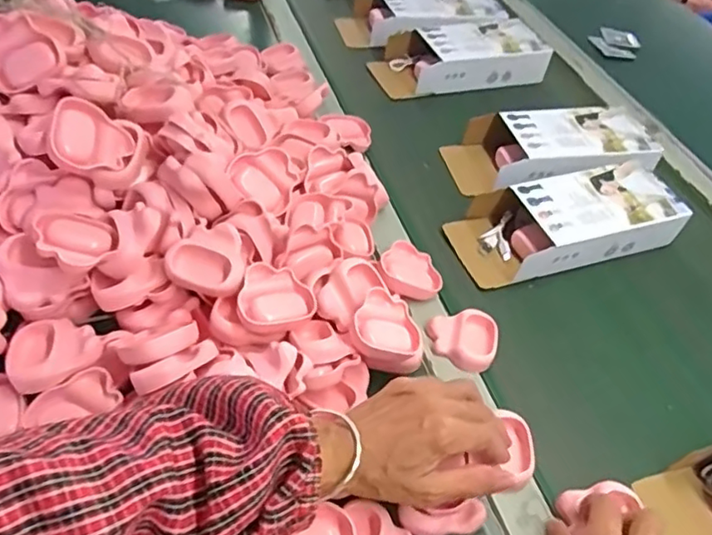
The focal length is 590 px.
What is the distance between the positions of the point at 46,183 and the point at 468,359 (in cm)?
38.2

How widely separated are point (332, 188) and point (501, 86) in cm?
36.9

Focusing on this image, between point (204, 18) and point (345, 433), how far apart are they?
773 millimetres

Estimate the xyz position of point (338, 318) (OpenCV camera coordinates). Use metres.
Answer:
(-0.014, 0.043, 0.498)

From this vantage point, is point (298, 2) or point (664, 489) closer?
point (664, 489)

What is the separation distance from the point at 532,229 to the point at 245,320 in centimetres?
31.0

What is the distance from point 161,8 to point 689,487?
0.91 metres

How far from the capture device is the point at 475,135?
2.342 feet

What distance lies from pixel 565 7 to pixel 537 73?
1205 millimetres

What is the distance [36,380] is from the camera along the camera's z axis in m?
0.44

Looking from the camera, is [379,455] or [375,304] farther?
[375,304]

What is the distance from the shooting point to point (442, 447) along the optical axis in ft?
1.24

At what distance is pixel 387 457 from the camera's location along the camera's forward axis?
1.248ft

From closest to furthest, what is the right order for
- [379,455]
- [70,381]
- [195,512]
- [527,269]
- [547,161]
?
1. [195,512]
2. [379,455]
3. [70,381]
4. [527,269]
5. [547,161]

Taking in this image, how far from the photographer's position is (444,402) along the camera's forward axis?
403 millimetres

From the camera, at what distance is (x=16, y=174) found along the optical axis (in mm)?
502

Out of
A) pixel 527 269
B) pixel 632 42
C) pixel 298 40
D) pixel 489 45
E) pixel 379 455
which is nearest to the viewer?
pixel 379 455

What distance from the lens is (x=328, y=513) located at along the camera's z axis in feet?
1.29

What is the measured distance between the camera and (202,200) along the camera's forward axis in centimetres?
50.4

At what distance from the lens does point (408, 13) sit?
2.760 feet

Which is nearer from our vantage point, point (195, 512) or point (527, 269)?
point (195, 512)

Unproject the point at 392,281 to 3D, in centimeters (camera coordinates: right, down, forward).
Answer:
(3.4, 1.3, 53.7)

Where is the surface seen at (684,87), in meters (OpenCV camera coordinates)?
(0.709, -0.387, 1.227)
